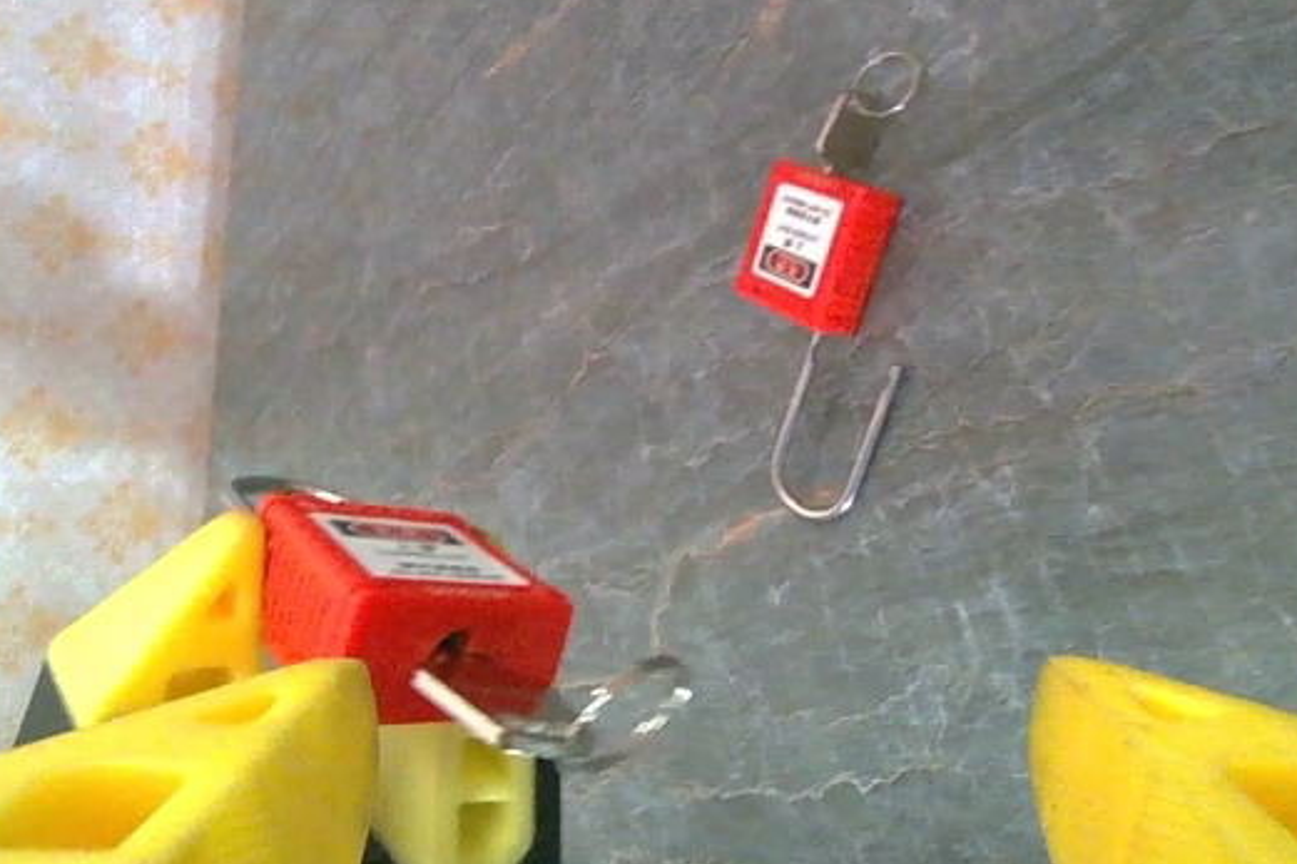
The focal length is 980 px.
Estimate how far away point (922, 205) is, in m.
0.290
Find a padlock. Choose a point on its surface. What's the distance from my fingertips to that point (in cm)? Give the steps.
Where the fingertips would meet: at (703, 704), depth ≈ 9.3 cm
Padlock: at (399, 588), depth ≈ 13.8 cm
Ahead = object depth - fingertip depth = 13.8 - 9.3 = 4.5 cm
Right of the fingertips ≈ -4.3 cm
Down from the fingertips ≈ 0.0 cm
Total distance = sqrt(ahead^2 + right^2 + down^2) = sqrt(4.5^2 + (-4.3)^2 + 0.0^2) = 6.2 cm
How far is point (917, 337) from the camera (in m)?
0.287
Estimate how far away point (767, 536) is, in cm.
32.1
